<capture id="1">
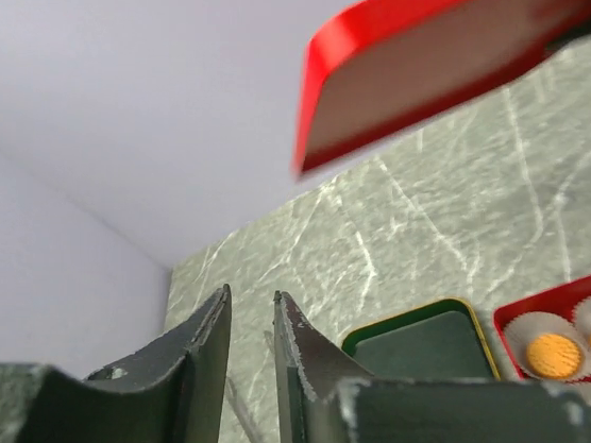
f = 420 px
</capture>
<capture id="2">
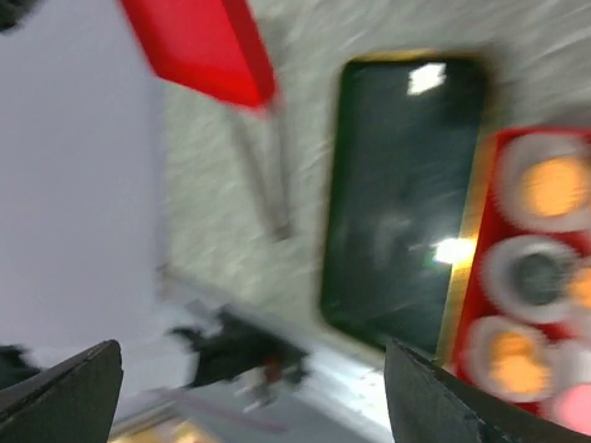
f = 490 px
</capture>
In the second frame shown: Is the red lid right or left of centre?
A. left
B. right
A.

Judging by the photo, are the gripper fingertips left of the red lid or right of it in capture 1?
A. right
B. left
B.

